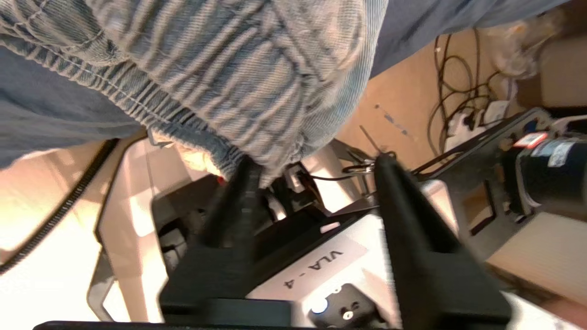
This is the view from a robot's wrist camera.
### The surface at (172, 250): less than 1000 mm from camera?
Yes.

### The surface at (64, 288): less than 2000 mm from camera?
Yes.

### The surface at (150, 279): less than 760 mm from camera?
Yes.

### The surface at (164, 240): less than 230 mm from camera?
No.

### The surface at (56, 243): less than 910 mm from camera?
Yes.

### The surface at (53, 133): less than 400 mm from camera?
Yes.

### distance from the surface at (64, 288) to the surface at (55, 112) (millimetres)?
644

### Where along the depth axis is the surface at (55, 112), counting from the camera (millimetres)?
214

